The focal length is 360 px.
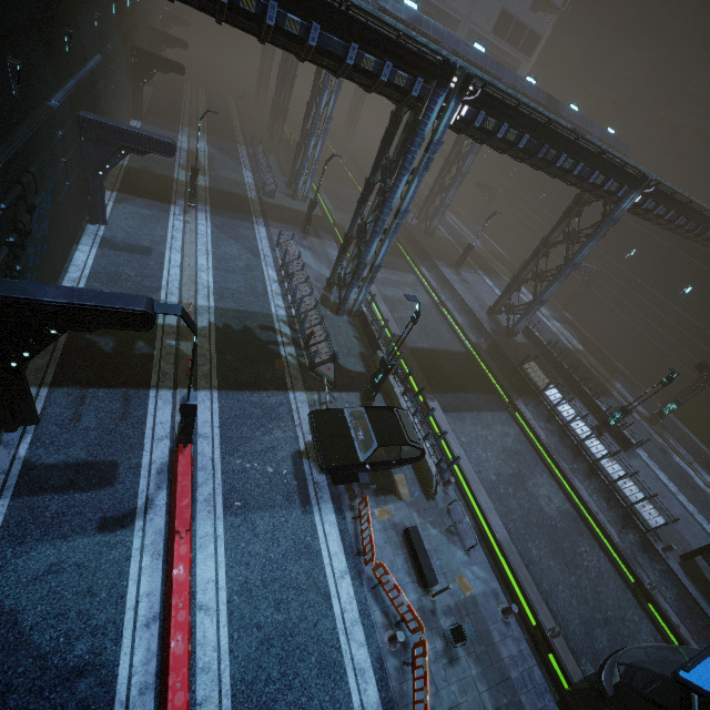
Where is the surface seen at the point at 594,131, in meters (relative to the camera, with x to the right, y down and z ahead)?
(22.03, -20.60, 32.72)

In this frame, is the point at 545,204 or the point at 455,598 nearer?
the point at 455,598

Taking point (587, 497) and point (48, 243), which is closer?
point (48, 243)

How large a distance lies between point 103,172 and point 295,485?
16.7 meters

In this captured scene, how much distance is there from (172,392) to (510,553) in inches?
559

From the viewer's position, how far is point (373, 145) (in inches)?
2351

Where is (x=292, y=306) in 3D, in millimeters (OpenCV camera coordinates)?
(-3377, -2600, 19125)

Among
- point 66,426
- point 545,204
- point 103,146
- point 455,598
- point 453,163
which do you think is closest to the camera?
point 66,426

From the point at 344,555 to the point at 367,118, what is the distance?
8956 centimetres

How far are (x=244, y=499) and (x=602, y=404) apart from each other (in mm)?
24780

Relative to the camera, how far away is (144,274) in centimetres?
1662

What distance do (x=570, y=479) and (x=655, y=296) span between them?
20.9 m

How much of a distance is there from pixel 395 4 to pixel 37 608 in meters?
32.9

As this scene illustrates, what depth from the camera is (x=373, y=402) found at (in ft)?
53.6

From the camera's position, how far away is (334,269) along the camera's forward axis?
20938 millimetres

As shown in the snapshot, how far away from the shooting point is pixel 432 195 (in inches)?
1414

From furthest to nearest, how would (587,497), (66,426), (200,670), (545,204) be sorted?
(545,204), (587,497), (66,426), (200,670)

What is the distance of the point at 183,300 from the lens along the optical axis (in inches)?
644

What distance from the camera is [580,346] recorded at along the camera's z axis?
3075 cm

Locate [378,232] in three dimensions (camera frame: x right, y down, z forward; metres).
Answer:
(1.14, -5.86, 16.98)

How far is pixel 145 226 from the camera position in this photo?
1933 cm

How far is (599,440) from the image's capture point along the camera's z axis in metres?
19.8

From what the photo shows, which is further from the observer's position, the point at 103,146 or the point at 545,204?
the point at 545,204
